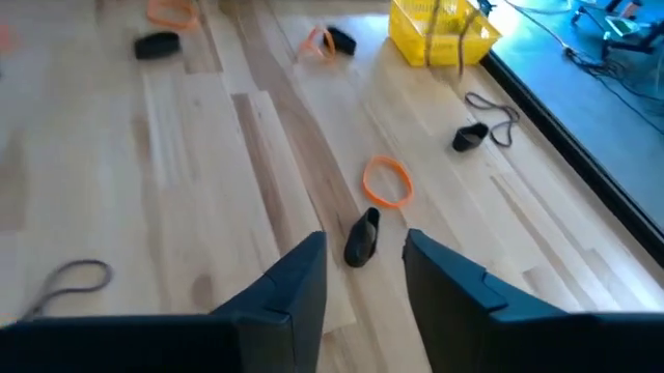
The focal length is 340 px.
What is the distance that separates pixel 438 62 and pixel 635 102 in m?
2.795

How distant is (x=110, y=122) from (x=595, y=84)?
3057 millimetres

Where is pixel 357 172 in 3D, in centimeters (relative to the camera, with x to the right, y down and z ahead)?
(2.0, -1.5, 36.2)

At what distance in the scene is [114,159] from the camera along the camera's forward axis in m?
0.308

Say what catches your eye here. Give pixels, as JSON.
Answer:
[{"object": "black band", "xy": [362, 238]}, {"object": "orange band", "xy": [389, 180]}]

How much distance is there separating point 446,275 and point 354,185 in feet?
0.917

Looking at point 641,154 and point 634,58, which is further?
point 634,58

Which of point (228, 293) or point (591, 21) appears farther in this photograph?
point (591, 21)

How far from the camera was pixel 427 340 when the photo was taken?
8.5 centimetres

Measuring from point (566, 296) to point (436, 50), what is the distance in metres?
0.351

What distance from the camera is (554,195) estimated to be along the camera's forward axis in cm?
41.0

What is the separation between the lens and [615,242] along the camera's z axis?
38.7 centimetres

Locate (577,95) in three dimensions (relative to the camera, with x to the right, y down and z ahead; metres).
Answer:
(1.638, -0.622, 2.287)

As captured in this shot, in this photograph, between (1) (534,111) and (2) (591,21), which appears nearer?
(1) (534,111)

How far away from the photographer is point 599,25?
286.0 cm

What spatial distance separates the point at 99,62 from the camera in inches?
14.60

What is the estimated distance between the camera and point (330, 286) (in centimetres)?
28.5

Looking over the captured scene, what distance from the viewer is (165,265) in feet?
0.867
